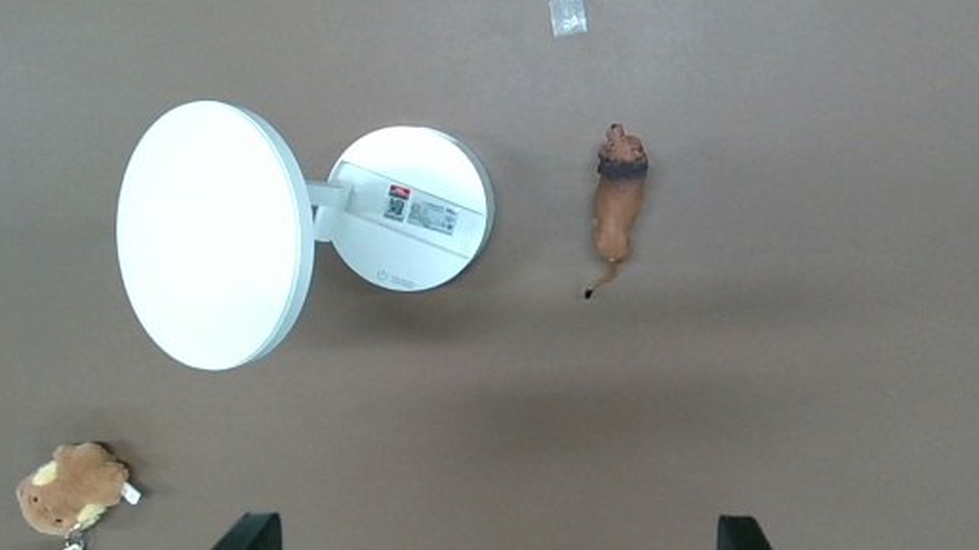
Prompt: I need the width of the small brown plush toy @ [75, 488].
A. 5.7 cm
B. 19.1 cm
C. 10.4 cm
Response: A

